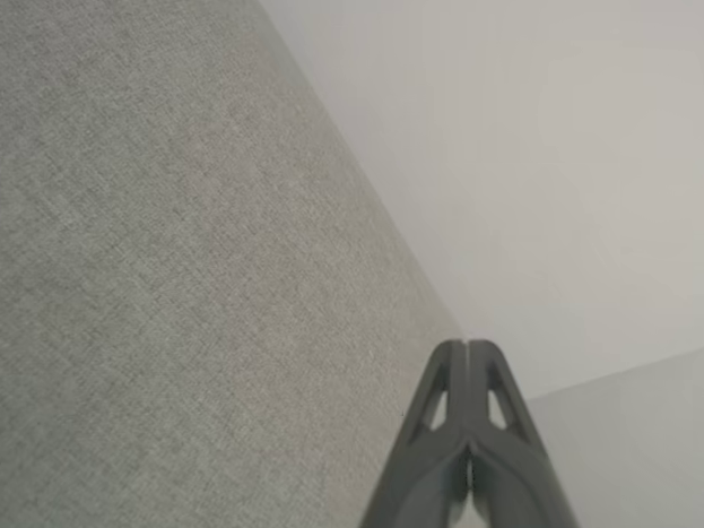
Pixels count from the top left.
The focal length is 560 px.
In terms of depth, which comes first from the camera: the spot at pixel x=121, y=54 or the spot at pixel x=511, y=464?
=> The spot at pixel x=511, y=464
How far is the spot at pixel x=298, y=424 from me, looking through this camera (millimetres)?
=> Roughly 242mm
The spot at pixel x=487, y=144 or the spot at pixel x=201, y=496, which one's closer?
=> The spot at pixel x=201, y=496
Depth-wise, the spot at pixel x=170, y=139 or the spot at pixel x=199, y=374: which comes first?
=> The spot at pixel x=199, y=374
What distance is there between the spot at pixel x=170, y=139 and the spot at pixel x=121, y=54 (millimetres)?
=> Roughly 38mm
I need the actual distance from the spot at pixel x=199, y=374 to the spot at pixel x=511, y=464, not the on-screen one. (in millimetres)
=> Roughly 158mm
